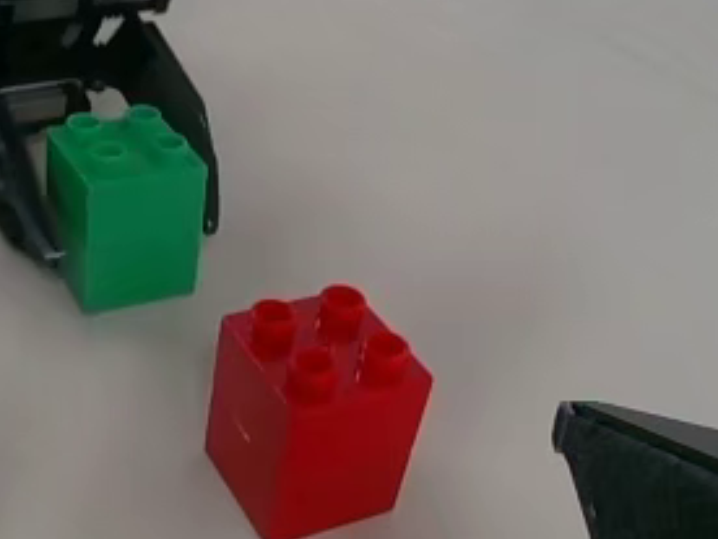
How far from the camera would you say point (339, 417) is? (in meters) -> 0.192 m.
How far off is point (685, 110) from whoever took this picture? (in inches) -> 17.1 in.
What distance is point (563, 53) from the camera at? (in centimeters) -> 46.7 cm.
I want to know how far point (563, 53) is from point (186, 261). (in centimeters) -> 25.7 cm.
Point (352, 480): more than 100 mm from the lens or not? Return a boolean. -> True
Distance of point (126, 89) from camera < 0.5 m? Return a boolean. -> True
